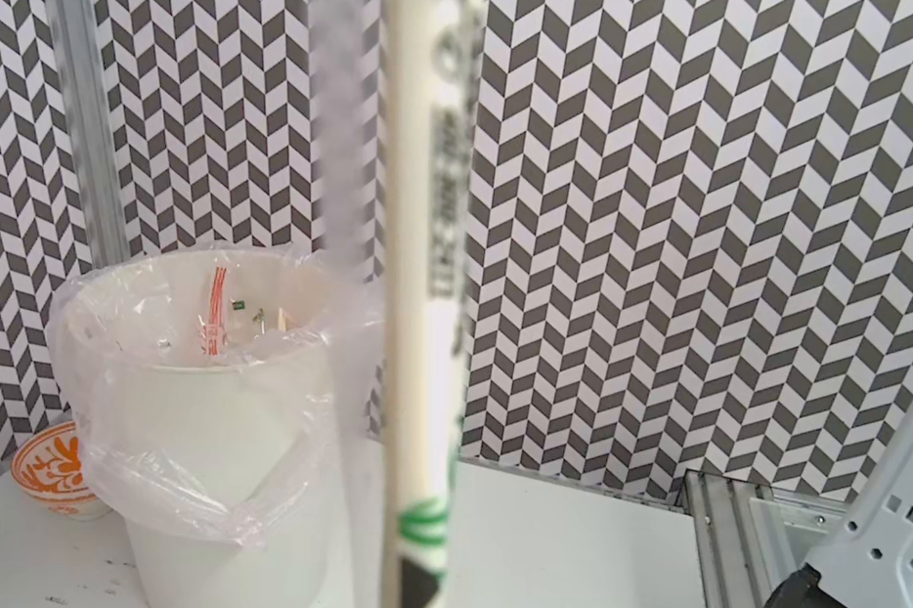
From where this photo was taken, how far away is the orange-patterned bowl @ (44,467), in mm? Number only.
598
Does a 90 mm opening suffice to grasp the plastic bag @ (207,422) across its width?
Nope
